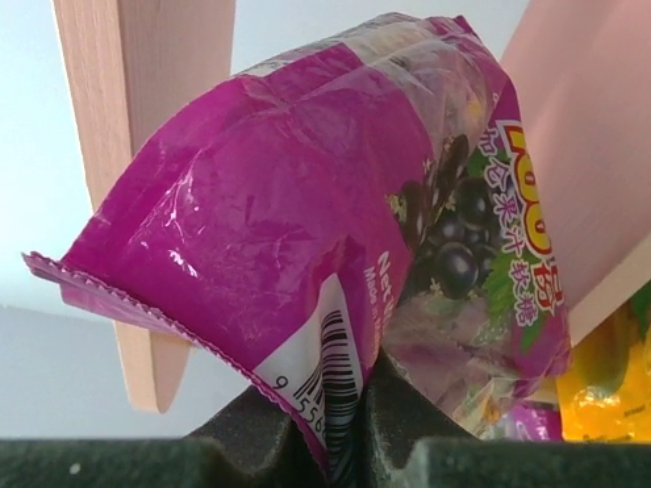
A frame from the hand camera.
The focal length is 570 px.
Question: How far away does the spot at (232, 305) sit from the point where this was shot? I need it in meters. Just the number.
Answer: 0.089

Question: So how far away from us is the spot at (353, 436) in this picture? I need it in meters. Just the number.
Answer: 0.078

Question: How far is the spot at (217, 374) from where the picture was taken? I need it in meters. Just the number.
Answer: 0.899

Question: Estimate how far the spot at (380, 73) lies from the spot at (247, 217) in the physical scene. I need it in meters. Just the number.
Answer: 0.054

